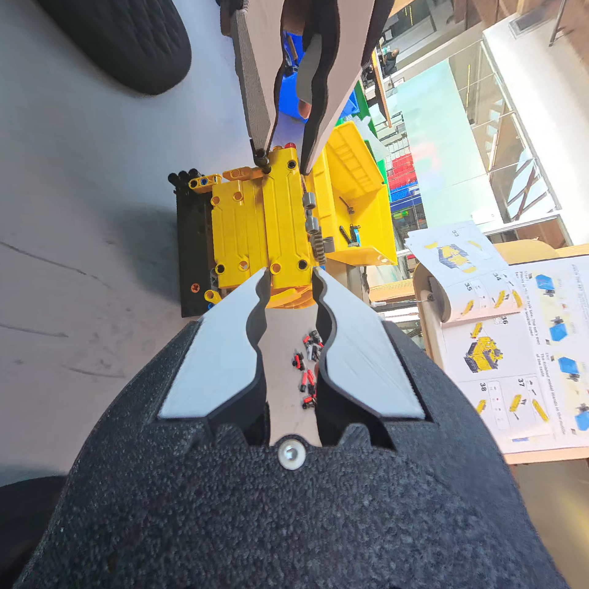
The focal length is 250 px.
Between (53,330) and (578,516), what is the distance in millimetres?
5232

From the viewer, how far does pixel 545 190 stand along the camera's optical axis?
3.38m

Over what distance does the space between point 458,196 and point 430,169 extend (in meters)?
0.72

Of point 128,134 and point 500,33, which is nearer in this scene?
point 128,134

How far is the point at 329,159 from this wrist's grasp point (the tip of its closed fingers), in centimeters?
42.4

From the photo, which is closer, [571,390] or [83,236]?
[83,236]

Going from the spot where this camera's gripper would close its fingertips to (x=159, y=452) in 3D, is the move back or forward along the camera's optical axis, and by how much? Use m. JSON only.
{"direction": "back", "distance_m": 0.097}

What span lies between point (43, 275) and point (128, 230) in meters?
0.06

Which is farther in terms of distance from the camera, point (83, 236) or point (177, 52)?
point (177, 52)

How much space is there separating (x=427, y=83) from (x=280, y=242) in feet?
21.36

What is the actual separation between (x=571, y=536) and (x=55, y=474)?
525.8 cm

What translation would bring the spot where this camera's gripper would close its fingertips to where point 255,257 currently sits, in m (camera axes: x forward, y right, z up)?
(0.005, -0.025, 0.009)

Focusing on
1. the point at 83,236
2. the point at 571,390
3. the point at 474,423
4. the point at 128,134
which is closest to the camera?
the point at 474,423

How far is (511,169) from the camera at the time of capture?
373.8cm

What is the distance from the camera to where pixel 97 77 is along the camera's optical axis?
17.4 centimetres

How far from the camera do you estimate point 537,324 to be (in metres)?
0.39

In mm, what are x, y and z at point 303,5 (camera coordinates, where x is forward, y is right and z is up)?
(148, 6, 173)

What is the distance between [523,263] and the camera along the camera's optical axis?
406 millimetres

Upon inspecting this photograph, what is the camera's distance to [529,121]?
11.720 ft

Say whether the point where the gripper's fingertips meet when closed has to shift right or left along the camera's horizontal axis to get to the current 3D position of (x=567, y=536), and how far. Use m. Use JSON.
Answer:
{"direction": "right", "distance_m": 3.275}

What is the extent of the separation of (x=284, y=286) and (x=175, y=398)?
0.295 ft

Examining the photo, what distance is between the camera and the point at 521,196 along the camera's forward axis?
359.5 centimetres

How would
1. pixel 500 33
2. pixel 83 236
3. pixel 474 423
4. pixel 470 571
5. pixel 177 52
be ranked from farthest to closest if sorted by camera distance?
pixel 500 33 > pixel 177 52 > pixel 83 236 > pixel 474 423 > pixel 470 571

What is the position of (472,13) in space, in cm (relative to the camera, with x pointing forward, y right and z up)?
(496.6, 357.9, 565.0)

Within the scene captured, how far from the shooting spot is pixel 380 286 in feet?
8.95

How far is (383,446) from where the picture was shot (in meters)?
0.06

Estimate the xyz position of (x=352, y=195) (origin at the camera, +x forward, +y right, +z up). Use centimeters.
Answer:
(65.1, 15.3, 26.1)
